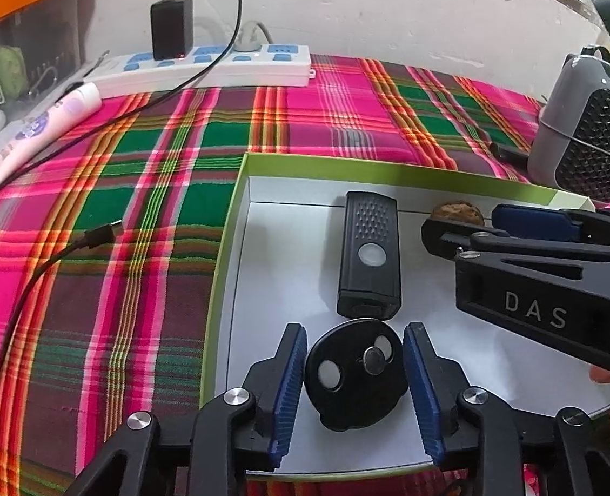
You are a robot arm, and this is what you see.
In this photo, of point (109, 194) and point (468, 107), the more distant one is point (468, 107).
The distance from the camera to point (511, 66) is 439 mm.
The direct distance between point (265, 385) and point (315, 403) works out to 29 mm.
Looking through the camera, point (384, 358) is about 112 mm away.
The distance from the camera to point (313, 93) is 301 mm.
